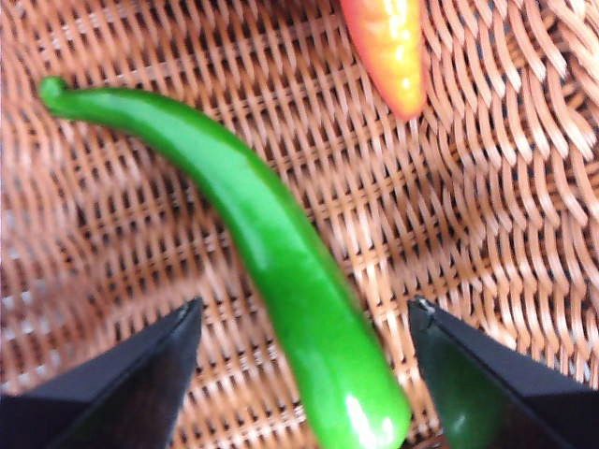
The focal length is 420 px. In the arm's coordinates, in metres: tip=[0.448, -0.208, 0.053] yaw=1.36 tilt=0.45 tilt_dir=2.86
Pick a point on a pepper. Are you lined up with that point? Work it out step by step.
Pepper: at (282, 253)
Where the gripper would land: (306, 311)
Offset right in the picture ≈ -0.007 m
Offset up in the picture ≈ 0.017 m
Picture right, in the arm's axes = (cos(yaw), sin(yaw)) = (cos(1.36), sin(1.36)) = (0.209, 0.978)
Picture up, in the arm's axes = (-sin(yaw), cos(yaw)) = (-0.978, 0.209)
Move = offset right · picture right + offset up · picture up = -0.007 · (0.209, 0.978) + 0.017 · (-0.978, 0.209) = (-0.018, -0.003) m
New position = tip + move = (0.448, -0.208) + (-0.018, -0.003) = (0.430, -0.211) m
Length of the move = √((-0.018)² + (-0.003)²) = 0.018 m
Lined up (within 0.02 m)? 0.018 < 0.02, so yes
